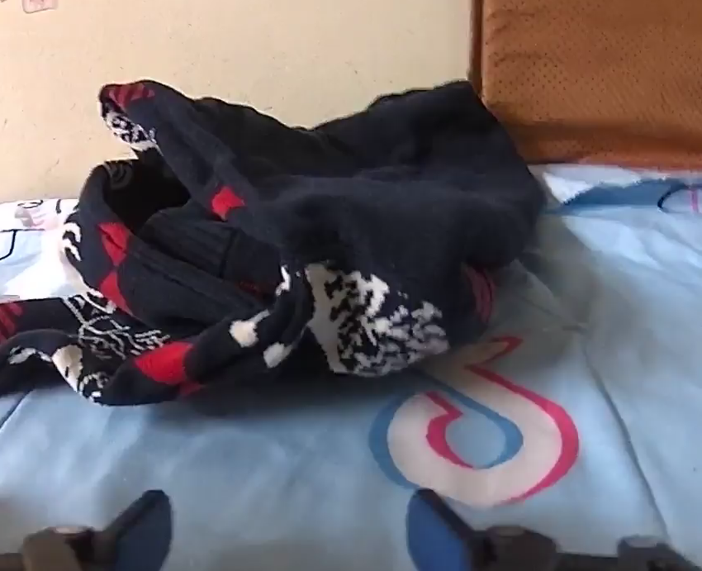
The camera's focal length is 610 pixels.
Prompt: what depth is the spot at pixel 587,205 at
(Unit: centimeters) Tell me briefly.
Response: The depth of the spot at pixel 587,205 is 37.1 cm.

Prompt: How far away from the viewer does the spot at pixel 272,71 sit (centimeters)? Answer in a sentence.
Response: The range from the camera to the spot at pixel 272,71 is 40.0 cm.

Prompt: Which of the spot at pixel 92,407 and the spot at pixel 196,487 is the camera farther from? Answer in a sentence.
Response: In terms of distance to the camera, between the spot at pixel 92,407 and the spot at pixel 196,487 the larger belongs to the spot at pixel 92,407.

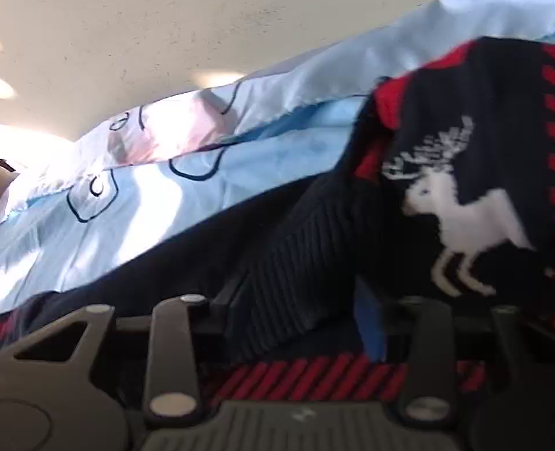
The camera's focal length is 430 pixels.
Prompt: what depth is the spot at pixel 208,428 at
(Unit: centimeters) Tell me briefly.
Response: The depth of the spot at pixel 208,428 is 5.5 cm.

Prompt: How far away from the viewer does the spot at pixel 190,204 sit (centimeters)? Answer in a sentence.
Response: The range from the camera to the spot at pixel 190,204 is 26.7 cm.

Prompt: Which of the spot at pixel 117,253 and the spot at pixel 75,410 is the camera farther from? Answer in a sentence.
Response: In terms of distance to the camera, between the spot at pixel 117,253 and the spot at pixel 75,410 the larger belongs to the spot at pixel 117,253.

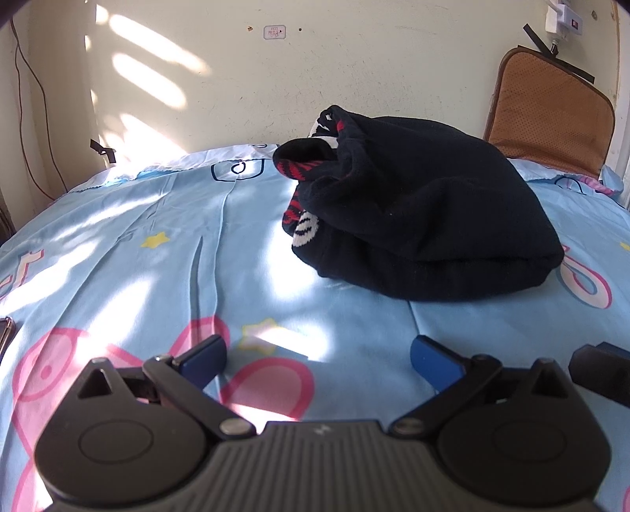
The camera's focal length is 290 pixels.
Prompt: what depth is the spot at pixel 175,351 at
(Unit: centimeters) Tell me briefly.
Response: The depth of the spot at pixel 175,351 is 14.3 cm.

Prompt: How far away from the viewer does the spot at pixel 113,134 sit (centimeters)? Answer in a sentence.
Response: The range from the camera to the spot at pixel 113,134 is 40.4 cm.

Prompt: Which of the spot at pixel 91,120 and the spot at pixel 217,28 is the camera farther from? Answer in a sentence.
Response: In terms of distance to the camera, between the spot at pixel 91,120 and the spot at pixel 217,28 the larger belongs to the spot at pixel 91,120.

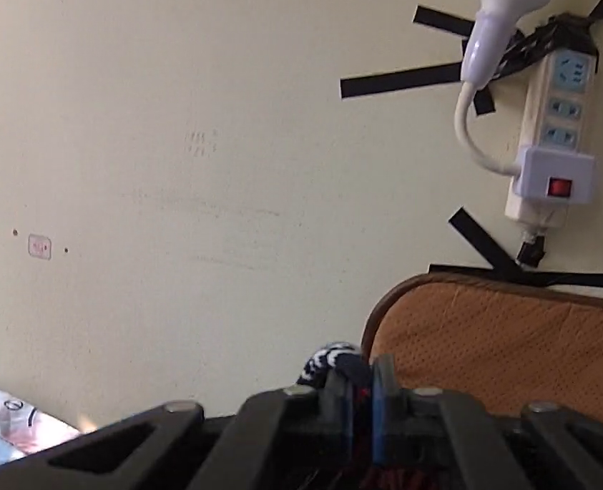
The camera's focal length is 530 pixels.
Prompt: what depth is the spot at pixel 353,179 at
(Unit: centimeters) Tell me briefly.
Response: The depth of the spot at pixel 353,179 is 41.5 cm.

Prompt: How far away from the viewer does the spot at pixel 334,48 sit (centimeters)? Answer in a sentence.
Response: The range from the camera to the spot at pixel 334,48 is 40.0 cm.

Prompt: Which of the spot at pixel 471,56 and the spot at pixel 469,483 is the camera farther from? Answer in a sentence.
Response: In terms of distance to the camera, between the spot at pixel 471,56 and the spot at pixel 469,483 the larger belongs to the spot at pixel 471,56.

